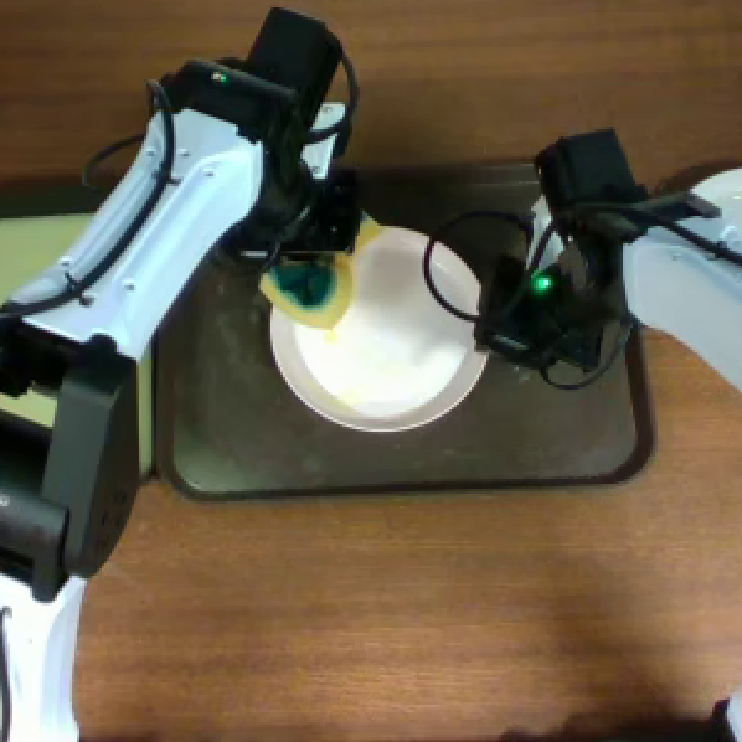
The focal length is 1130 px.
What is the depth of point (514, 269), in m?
0.86
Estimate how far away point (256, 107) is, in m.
0.64
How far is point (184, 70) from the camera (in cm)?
65.4
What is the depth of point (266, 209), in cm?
75.0
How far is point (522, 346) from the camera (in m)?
0.85
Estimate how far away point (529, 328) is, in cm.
84.2
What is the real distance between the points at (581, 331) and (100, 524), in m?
0.41
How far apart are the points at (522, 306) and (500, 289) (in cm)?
2.1
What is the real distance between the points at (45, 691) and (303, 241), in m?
0.34
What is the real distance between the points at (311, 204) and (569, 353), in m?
0.23
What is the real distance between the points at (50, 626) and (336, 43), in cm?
40.4
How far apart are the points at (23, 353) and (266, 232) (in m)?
0.28
